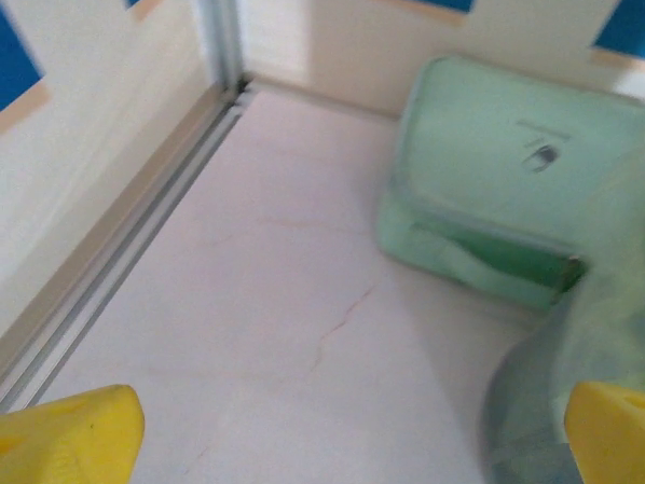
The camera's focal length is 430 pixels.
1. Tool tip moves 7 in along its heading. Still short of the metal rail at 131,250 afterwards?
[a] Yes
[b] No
[a] Yes
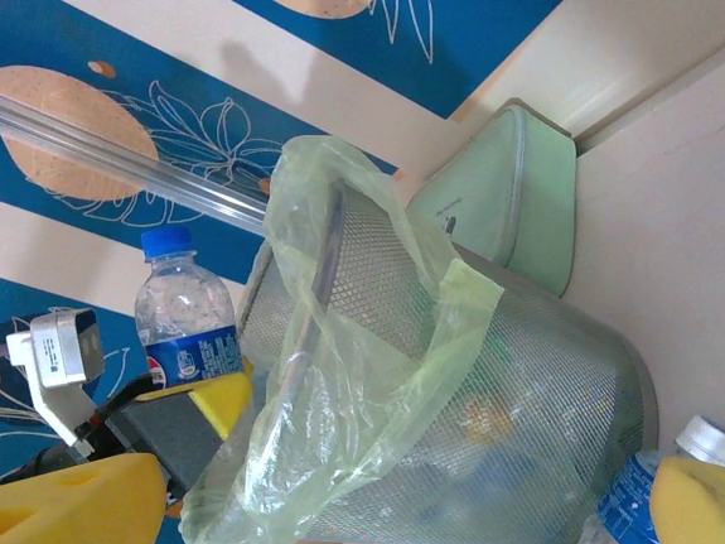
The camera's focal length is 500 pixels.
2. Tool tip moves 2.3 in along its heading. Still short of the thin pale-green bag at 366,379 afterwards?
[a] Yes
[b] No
[a] Yes
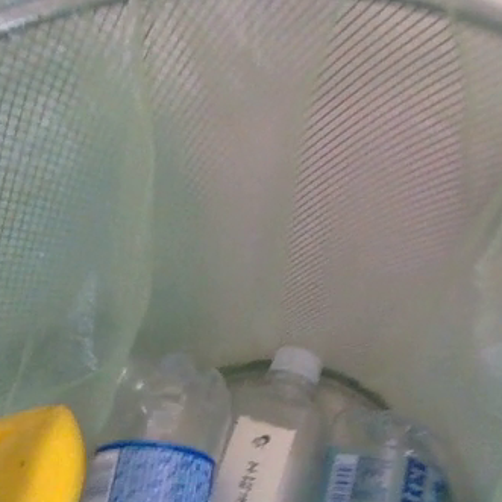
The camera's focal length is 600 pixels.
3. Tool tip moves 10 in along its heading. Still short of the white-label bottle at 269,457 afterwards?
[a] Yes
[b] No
[b] No
